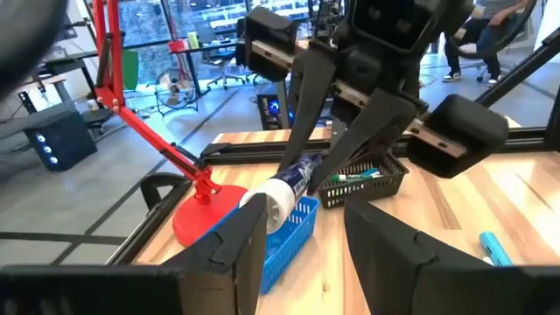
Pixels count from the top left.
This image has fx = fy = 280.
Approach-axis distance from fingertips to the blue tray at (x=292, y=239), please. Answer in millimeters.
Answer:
217 mm.
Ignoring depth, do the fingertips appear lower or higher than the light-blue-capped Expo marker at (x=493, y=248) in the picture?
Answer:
The fingertips are higher in the picture.
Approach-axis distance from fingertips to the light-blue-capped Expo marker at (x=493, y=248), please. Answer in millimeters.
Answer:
189 mm.
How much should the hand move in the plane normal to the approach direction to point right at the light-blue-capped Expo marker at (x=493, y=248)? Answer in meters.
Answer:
It's 0.247 m to the right and 0.162 m down.
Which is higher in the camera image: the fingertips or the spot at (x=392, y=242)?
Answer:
In the camera image, the fingertips appear higher than the spot at (x=392, y=242).
